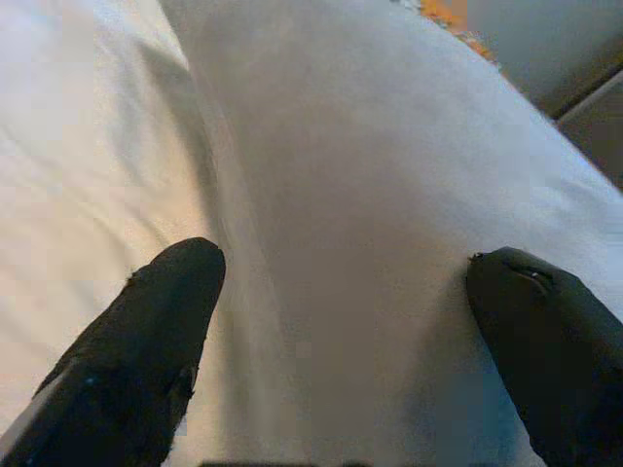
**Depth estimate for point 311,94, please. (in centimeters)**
16.1cm.

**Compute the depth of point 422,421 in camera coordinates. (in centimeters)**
9.0cm.

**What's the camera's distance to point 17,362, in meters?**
0.150m.

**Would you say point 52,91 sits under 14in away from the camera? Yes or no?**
Yes.

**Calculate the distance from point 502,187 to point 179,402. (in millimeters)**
110mm.

